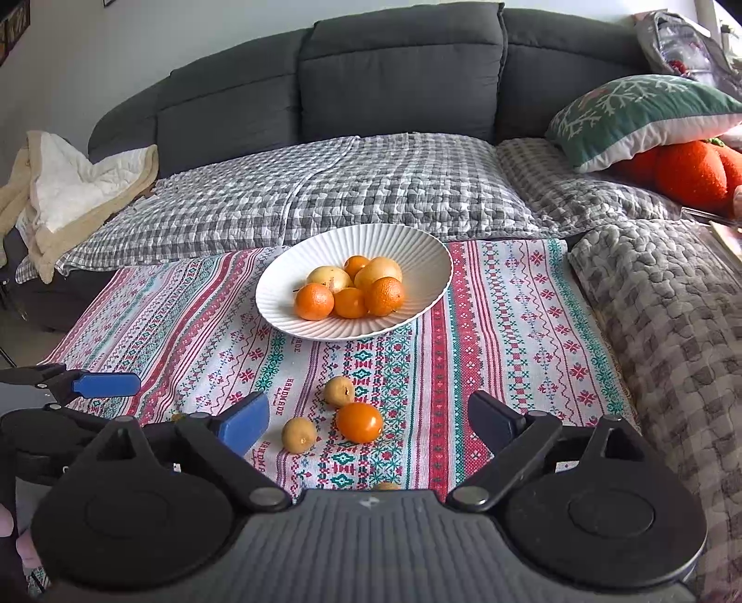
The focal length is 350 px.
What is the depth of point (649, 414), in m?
0.20
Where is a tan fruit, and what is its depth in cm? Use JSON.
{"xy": [300, 434], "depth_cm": 23.7}
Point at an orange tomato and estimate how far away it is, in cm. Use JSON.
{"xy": [359, 421], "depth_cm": 24.0}
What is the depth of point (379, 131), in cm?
82.4
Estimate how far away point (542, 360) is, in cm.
27.0
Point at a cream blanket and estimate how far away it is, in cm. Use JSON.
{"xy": [86, 197], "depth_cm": 87.4}
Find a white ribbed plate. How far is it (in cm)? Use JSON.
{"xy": [423, 258], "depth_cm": 37.9}
